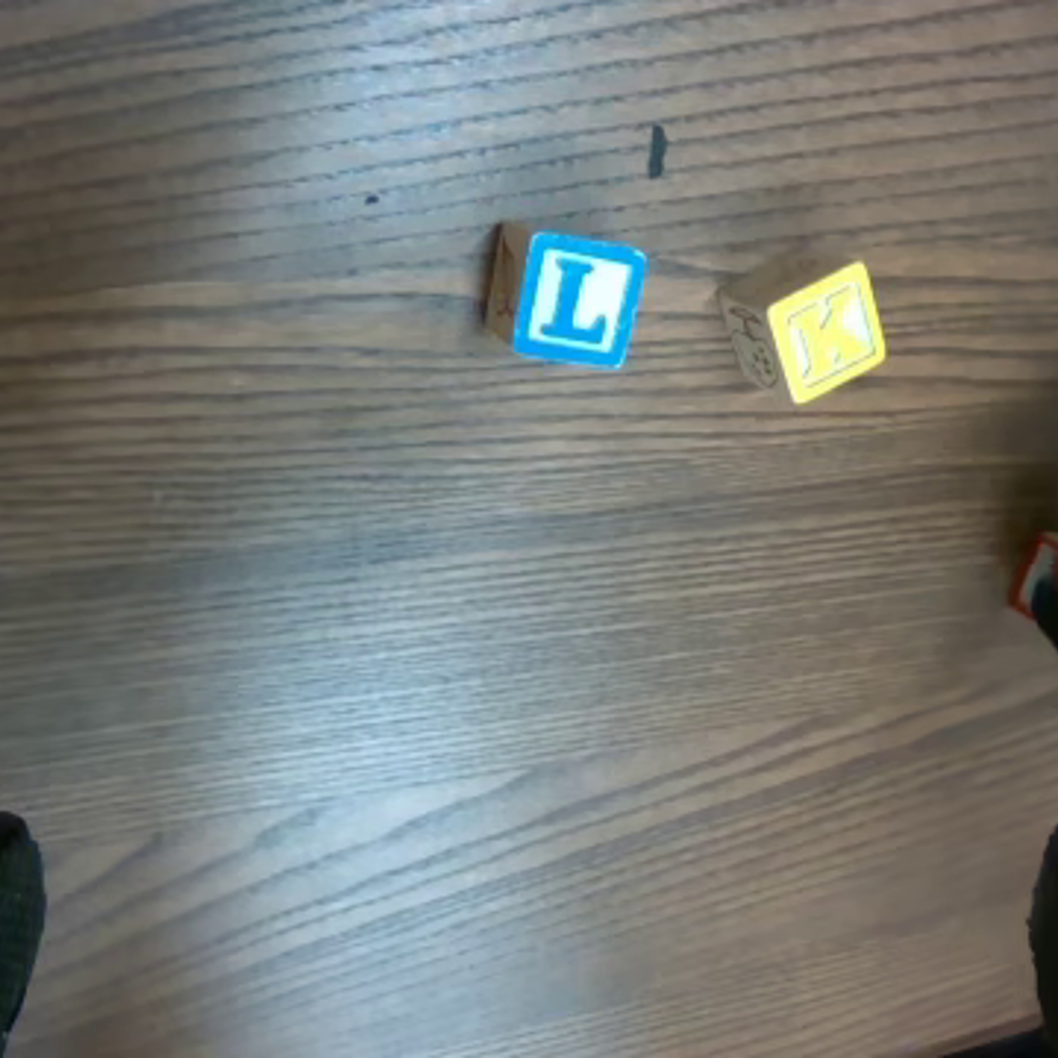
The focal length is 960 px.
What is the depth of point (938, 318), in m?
0.298
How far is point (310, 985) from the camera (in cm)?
33.1
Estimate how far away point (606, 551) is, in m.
0.298
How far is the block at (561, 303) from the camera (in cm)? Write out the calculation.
Real size ≈ 3.0 cm
Edge pixels: (550, 361), (575, 237)
Apparent size = sqrt((575 - 550)^2 + (361 - 237)^2) = 126 px
Depth = focal length * real size / apparent size = 960 * 3.0 / 126 = 22.9 cm
